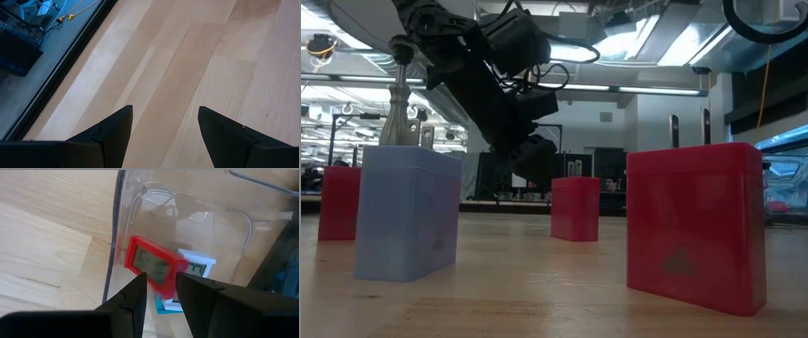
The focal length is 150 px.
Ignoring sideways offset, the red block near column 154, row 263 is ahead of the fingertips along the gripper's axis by 2.9 centimetres.
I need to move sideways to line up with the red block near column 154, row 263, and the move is 0.6 centimetres left.
